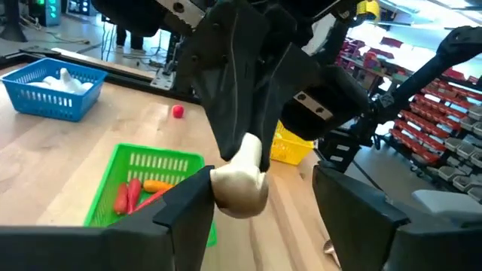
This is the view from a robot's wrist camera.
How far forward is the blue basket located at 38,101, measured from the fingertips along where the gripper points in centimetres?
~28.4 cm
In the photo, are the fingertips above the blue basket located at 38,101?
No
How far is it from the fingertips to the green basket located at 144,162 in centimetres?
~25.8 cm
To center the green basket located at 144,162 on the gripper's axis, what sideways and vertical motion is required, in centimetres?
Left: 14.2 cm, then down: 8.7 cm
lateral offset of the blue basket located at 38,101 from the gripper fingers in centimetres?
Left: 33.8 cm
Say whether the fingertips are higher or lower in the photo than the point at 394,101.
Lower
